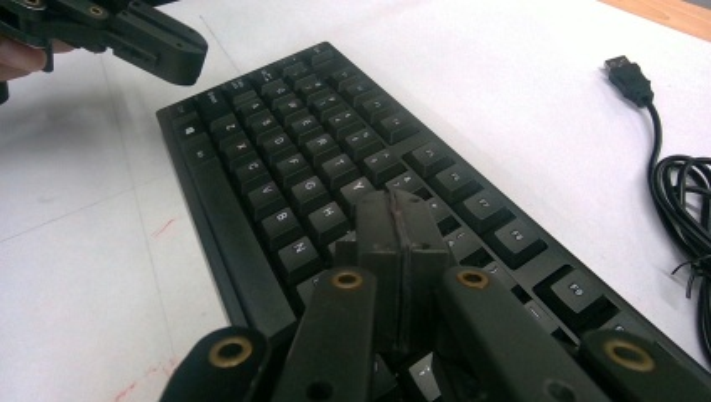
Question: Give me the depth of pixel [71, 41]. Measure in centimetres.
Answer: roughly 17.3 centimeters

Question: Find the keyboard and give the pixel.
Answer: [321, 136]

